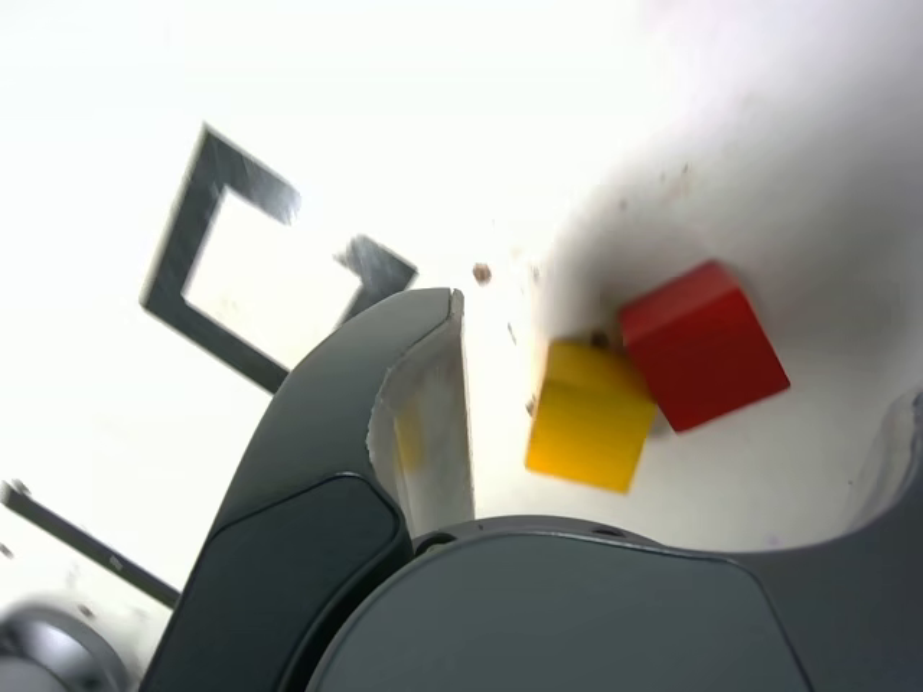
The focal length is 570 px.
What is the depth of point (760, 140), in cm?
19.2
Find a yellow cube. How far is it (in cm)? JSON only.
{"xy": [594, 411], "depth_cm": 20.4}
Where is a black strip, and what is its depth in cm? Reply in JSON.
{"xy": [39, 512], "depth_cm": 34.8}
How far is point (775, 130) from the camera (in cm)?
19.0
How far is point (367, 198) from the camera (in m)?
0.229
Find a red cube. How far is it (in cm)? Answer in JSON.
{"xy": [703, 353], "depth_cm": 18.5}
